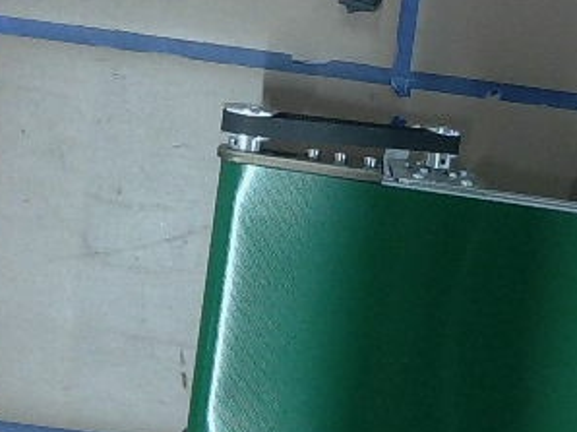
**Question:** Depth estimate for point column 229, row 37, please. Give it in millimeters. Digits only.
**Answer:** 498

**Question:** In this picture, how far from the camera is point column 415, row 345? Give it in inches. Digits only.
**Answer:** 17.8

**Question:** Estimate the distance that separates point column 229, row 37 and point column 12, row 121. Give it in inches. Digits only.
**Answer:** 5.2

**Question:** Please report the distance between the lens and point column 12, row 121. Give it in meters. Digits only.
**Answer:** 0.516

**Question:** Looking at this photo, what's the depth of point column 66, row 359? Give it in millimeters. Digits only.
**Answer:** 547

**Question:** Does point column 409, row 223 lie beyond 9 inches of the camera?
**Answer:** Yep.

